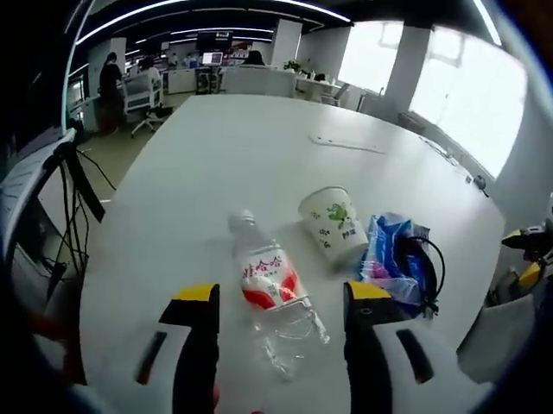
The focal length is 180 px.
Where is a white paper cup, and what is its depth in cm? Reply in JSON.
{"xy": [327, 211], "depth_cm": 20.0}
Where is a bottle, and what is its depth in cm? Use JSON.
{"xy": [275, 293], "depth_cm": 12.5}
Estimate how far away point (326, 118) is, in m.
0.693
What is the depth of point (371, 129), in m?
0.749
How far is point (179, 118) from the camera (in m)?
0.484
